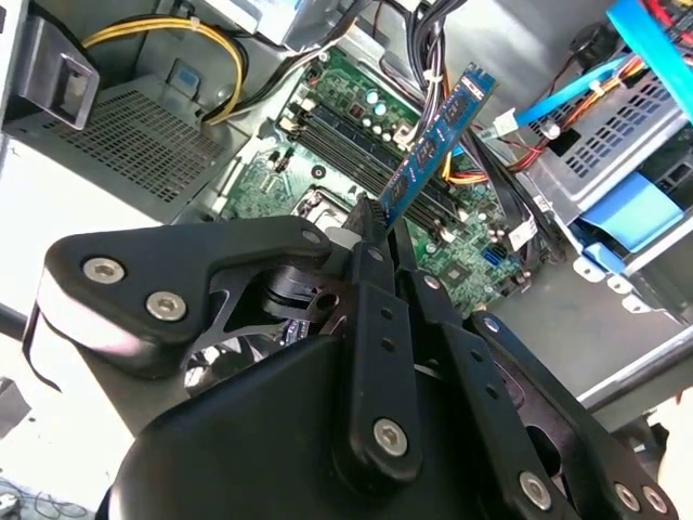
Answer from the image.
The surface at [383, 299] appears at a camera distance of 10.1 centimetres.
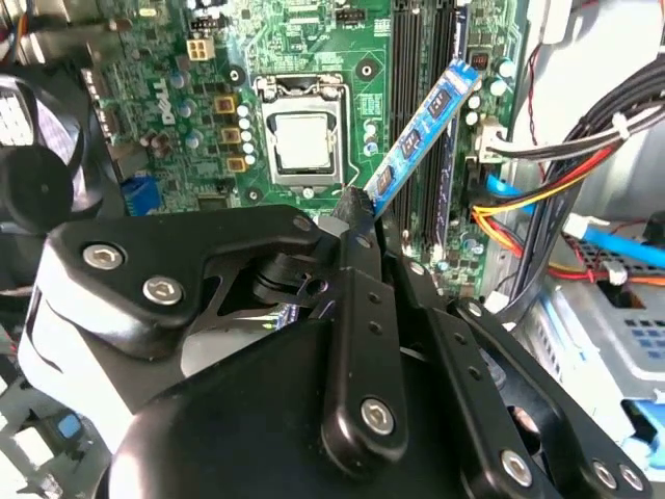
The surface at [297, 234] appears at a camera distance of 11.3 centimetres.
